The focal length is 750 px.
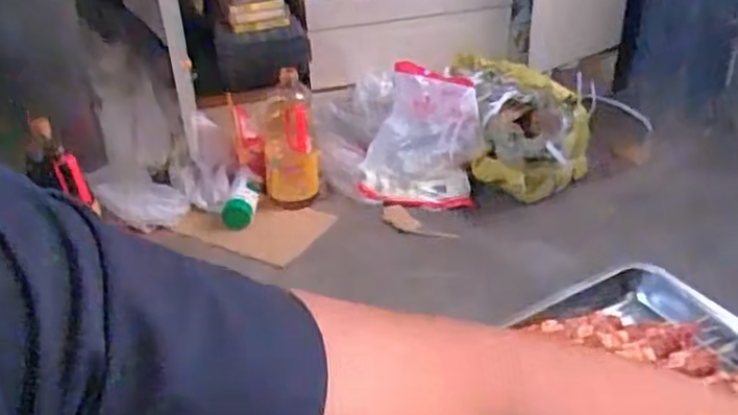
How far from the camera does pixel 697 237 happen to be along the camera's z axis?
1315 millimetres

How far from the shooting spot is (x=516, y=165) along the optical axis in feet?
4.53

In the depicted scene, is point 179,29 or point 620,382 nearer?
point 620,382

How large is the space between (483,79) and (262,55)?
1.538 feet

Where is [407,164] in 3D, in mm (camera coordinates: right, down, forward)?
(75, -87, 1499)

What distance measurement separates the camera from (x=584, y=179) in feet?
4.89

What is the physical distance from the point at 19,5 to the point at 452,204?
949mm

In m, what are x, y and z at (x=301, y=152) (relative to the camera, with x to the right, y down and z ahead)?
(-0.130, -0.105, 1.432)

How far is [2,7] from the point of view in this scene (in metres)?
1.45

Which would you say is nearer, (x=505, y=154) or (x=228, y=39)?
(x=505, y=154)

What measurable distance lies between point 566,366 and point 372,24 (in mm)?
1373

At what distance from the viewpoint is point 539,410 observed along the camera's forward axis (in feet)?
0.89

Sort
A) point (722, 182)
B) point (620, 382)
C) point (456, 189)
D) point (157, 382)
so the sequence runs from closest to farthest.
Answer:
point (157, 382) < point (620, 382) < point (722, 182) < point (456, 189)

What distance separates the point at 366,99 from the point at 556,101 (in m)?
0.39

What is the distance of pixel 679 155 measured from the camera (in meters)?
1.44

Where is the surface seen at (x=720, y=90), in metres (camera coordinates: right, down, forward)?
(0.758, -0.253, 1.656)

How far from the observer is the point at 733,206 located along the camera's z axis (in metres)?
1.32

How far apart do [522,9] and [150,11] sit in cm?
76.0

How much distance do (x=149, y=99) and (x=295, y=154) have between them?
0.35 meters

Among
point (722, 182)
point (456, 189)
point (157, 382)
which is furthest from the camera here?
point (456, 189)

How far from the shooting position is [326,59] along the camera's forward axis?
159.6cm

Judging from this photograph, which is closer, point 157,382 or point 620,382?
point 157,382

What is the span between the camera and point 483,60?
159.1 cm
